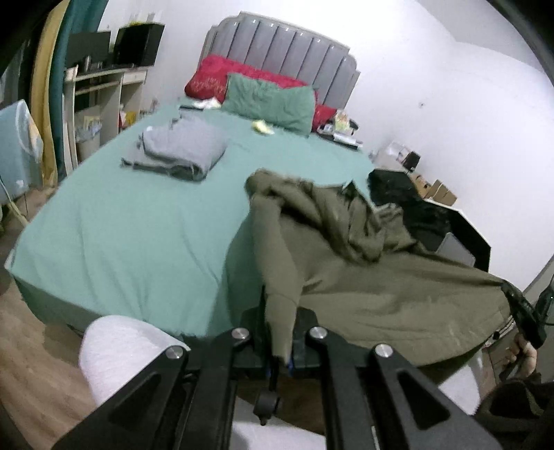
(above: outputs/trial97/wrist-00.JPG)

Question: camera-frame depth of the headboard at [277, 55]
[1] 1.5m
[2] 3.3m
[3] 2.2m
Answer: [1] 1.5m

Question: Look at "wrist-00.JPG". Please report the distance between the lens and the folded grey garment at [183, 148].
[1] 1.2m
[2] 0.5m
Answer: [2] 0.5m

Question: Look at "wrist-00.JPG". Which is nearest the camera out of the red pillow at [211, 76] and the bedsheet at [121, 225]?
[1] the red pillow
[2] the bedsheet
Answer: [2] the bedsheet

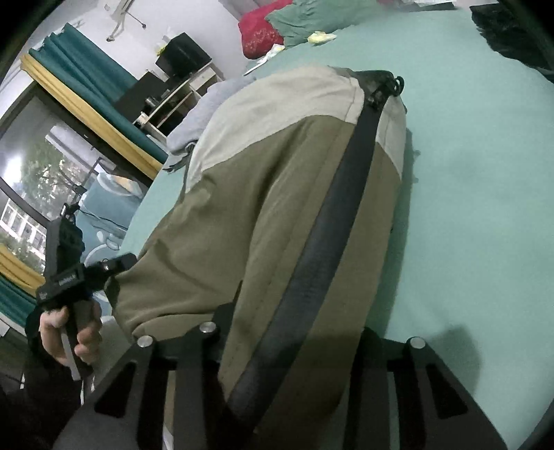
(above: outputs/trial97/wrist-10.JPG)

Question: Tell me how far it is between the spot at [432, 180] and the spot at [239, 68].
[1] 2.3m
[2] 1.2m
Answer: [1] 2.3m

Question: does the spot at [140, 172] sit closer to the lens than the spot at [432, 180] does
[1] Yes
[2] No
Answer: [2] No

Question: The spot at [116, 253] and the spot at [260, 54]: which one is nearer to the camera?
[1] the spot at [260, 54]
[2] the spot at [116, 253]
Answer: [2] the spot at [116, 253]

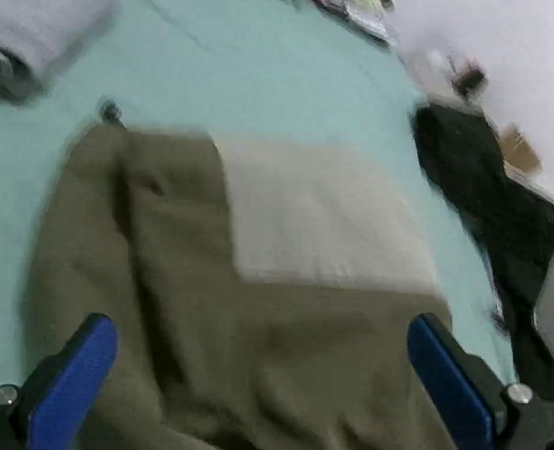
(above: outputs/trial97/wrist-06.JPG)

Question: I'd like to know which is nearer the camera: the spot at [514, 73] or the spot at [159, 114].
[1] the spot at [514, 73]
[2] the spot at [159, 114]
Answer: [2] the spot at [159, 114]

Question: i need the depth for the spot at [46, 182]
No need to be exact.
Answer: 0.3m.

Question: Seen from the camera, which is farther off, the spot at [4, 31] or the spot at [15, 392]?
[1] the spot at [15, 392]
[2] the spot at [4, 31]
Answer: [2] the spot at [4, 31]

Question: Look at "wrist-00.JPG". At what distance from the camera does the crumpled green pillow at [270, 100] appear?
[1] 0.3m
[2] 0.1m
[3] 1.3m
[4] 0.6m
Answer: [3] 1.3m

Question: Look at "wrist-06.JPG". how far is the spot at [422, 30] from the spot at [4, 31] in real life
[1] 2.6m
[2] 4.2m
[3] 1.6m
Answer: [1] 2.6m

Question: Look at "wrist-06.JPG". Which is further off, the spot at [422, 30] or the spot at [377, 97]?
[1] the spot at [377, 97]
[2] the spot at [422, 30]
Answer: [2] the spot at [422, 30]

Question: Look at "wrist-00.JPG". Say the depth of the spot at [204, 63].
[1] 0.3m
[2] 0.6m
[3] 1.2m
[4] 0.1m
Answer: [3] 1.2m

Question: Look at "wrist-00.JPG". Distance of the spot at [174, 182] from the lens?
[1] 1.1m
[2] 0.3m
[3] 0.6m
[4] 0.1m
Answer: [3] 0.6m

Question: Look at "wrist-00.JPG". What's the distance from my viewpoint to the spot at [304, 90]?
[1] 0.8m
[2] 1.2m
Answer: [2] 1.2m

